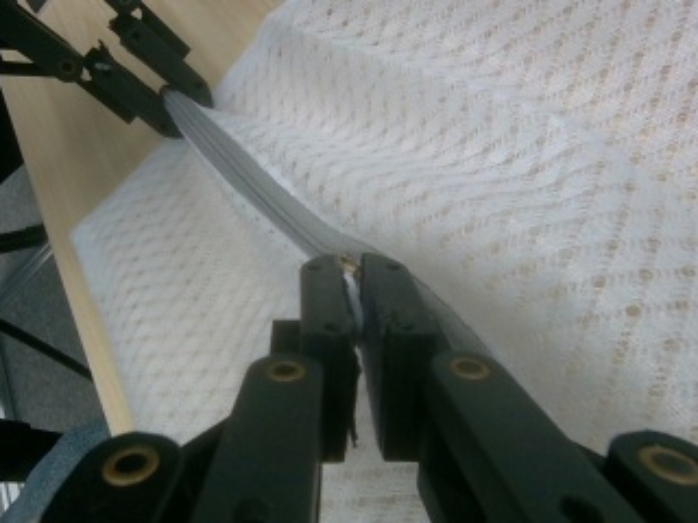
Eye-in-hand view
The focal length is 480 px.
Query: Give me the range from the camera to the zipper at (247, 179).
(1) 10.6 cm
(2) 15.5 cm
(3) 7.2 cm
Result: 2
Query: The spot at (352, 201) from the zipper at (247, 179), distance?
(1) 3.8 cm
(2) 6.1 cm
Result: 1
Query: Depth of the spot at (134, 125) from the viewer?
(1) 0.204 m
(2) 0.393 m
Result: 1
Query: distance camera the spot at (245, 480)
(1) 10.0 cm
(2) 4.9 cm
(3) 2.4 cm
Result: 2
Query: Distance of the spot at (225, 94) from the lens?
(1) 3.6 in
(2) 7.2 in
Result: 2
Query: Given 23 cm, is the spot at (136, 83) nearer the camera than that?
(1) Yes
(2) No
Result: 1
